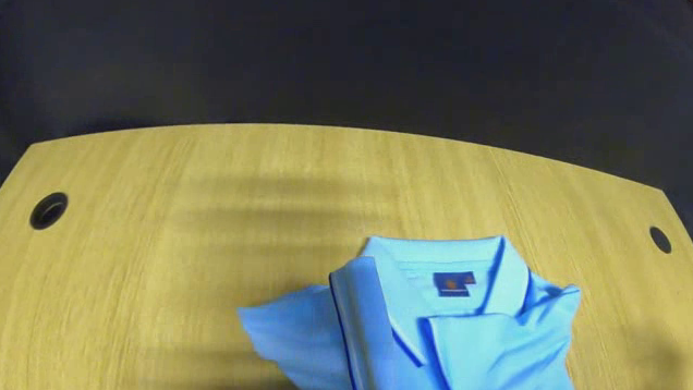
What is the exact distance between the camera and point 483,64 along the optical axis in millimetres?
332

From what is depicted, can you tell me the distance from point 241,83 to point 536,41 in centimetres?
31.2

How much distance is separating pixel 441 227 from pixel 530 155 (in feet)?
0.756

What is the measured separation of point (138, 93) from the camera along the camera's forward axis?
347 mm

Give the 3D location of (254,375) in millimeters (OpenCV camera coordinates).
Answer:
(-76, 152, 228)

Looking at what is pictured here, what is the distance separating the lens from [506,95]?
0.368 m

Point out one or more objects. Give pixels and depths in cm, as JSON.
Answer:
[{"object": "light blue polo shirt", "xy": [490, 362], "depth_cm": 23.5}, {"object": "wooden table", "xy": [120, 330], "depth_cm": 23.6}]

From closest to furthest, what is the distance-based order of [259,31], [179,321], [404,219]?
[179,321] → [259,31] → [404,219]

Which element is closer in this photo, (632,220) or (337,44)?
(337,44)

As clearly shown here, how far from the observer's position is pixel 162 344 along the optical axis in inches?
9.25

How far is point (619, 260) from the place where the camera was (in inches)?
13.66

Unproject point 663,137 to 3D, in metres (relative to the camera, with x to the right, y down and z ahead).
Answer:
(0.463, -0.140, 0.362)

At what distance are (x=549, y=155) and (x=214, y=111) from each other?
1.501ft

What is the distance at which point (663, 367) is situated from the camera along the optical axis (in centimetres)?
23.8

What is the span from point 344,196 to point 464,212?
0.447ft

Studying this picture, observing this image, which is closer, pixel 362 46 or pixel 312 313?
pixel 312 313

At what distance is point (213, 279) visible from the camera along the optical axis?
0.936 ft

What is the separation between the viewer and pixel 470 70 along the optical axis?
13.44 inches
